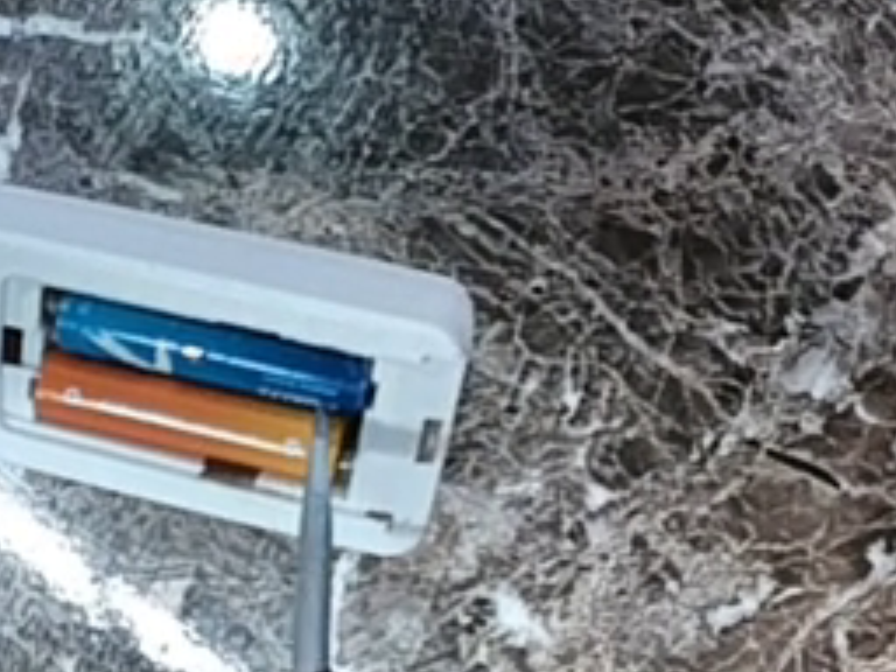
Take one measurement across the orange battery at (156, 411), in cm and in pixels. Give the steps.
Real span ≈ 3.8 cm
Opposite edges: (36, 384), (309, 447)
Span in pixels = √((309 - 36)² + (447 - 384)²) = 280 px
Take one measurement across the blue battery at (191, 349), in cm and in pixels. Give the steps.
Real span ≈ 4.3 cm
Opposite edges: (54, 318), (371, 391)
Span in pixels = √((371 - 54)² + (391 - 318)²) = 325 px
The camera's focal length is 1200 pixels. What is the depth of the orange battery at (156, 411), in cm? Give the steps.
Distance = focal length × real span / span in pixels = 1200 × 3.8 / 280 = 16.3 cm
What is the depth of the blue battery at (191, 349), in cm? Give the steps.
Distance = focal length × real span / span in pixels = 1200 × 4.3 / 325 = 15.9 cm
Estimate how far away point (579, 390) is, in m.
0.244
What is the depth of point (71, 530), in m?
0.277
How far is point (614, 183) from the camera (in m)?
0.242
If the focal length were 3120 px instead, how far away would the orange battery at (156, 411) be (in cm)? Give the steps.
Distance = focal length × real span / span in pixels = 3120 × 3.8 / 280 = 42.3 cm
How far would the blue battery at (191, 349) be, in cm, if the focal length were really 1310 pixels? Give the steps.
Distance = focal length × real span / span in pixels = 1310 × 4.3 / 325 = 17.3 cm
